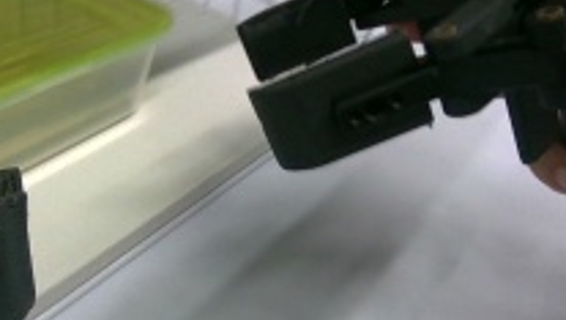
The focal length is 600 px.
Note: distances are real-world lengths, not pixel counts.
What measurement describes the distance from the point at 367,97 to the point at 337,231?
0.483 ft

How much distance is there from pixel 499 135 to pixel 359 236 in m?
0.15

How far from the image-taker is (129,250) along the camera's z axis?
0.24 metres

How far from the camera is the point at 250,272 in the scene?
247mm

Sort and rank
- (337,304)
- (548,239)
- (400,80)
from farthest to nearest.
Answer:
(548,239)
(337,304)
(400,80)

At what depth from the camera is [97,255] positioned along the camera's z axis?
0.724 ft

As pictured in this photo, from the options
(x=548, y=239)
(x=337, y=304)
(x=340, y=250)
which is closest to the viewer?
(x=337, y=304)

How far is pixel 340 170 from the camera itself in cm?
31.8

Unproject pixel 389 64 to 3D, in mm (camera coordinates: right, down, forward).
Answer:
(25, -22, 140)

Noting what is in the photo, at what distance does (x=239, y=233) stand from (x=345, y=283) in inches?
2.03

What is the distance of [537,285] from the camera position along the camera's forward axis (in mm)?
272

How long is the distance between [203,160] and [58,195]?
0.227 feet

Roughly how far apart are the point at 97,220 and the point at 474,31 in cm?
16.3

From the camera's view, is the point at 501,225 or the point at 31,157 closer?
the point at 31,157

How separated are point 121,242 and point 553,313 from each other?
187mm

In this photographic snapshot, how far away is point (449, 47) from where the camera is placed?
134mm

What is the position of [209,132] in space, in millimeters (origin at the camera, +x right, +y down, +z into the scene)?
(-37, -14, 299)

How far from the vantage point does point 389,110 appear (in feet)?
0.46

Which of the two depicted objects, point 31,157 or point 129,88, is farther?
point 129,88

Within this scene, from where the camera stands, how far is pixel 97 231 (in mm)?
231

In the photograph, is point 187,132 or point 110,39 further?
point 187,132

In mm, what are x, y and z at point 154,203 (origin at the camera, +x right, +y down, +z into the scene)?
(-55, 19, 250)

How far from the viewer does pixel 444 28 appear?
136 mm
